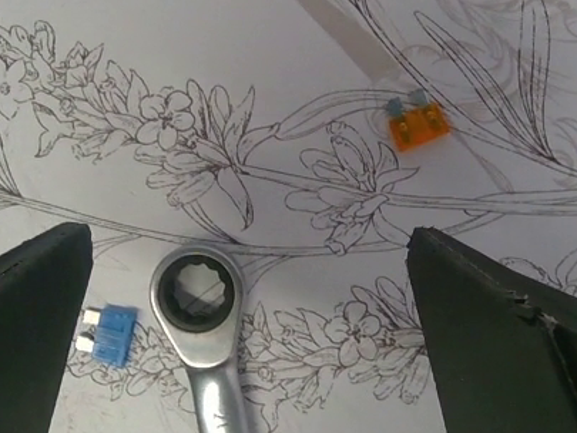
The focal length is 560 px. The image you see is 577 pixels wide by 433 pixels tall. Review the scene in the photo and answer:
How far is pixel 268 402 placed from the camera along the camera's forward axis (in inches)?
7.92

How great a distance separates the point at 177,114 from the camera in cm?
19.8

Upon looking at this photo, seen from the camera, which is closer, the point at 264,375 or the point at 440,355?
the point at 440,355

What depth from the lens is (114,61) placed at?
19.8cm

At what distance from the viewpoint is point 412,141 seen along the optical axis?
0.644 ft

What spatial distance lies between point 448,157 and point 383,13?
2.21 inches

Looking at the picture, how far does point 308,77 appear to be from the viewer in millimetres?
198

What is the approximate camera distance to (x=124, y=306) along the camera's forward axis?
7.88 inches

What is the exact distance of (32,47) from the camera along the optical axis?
7.77 inches

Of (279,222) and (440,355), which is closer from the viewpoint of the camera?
(440,355)

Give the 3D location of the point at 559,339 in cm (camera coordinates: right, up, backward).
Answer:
(3.8, -1.7, -8.3)

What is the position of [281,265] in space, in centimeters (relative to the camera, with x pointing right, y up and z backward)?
(-0.3, -1.7, -20.0)

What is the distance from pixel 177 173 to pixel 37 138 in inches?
2.10

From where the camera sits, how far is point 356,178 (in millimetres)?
199

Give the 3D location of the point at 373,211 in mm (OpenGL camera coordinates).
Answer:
(30, 2, -199)

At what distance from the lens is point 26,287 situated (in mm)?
106

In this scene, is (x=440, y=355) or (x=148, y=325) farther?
(x=148, y=325)

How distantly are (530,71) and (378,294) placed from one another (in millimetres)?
95

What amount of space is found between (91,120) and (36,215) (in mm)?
40

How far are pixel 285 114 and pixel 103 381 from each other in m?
0.115

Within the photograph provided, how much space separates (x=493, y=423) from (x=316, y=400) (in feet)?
0.344
